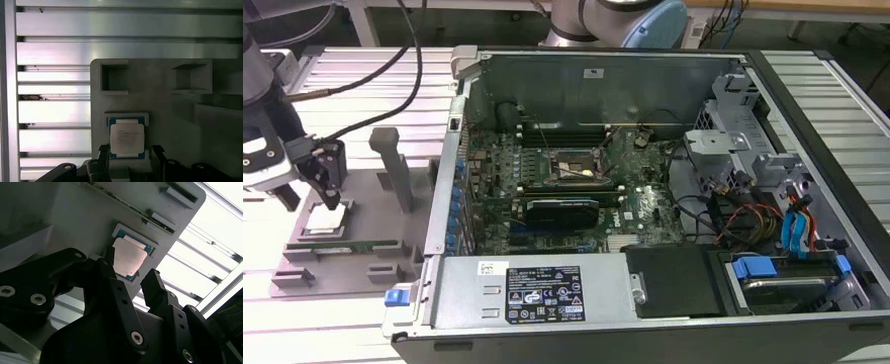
How far off is the cpu at pixel (x=127, y=138) from whoever took this picture? Answer in cm.
Answer:
18.8
Compute the depth of the spot at pixel (x=110, y=85) in camera coordinates. Answer in cm.
Answer:
19.9
Is the spot at pixel (x=111, y=22) nearer than 30 centimetres to the camera or not? (yes/no)
Answer:
yes
please estimate depth for the spot at pixel (x=209, y=129)
Answer in cm.
Answer:
20.6
